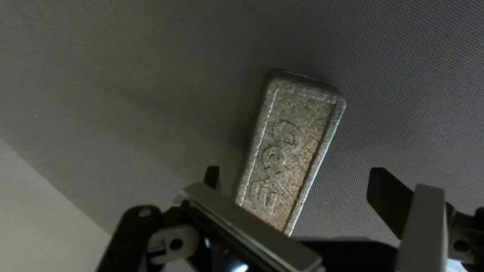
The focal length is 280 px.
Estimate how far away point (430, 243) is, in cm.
8.3
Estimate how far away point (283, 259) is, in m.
0.072
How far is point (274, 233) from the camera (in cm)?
8.6
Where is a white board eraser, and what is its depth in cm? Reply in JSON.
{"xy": [289, 144], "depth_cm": 17.7}
